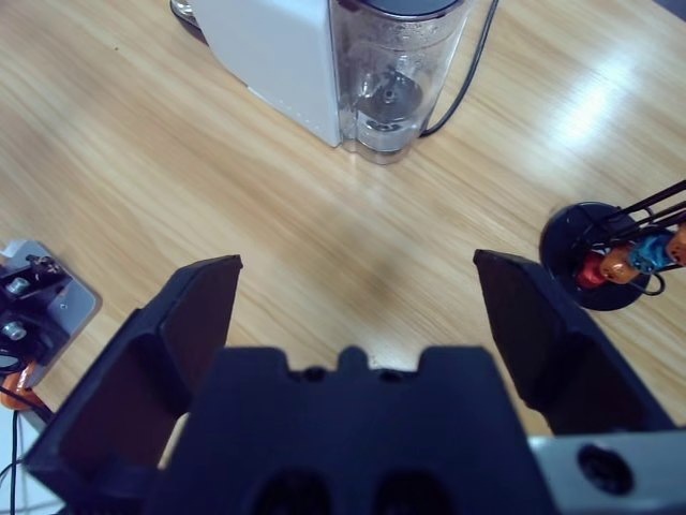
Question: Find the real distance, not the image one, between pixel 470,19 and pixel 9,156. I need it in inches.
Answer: ~22.1 inches

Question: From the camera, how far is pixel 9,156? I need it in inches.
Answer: I'd estimate 13.8 inches.

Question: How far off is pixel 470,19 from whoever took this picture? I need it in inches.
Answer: It's roughly 14.7 inches from the lens.

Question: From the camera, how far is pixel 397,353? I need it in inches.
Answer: Close to 12.1 inches.

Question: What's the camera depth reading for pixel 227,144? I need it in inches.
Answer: It's 13.7 inches away.

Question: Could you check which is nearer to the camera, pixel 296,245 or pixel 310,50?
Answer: Should be pixel 310,50.

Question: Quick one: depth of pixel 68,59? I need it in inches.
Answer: Pixel 68,59 sits about 14.7 inches away.

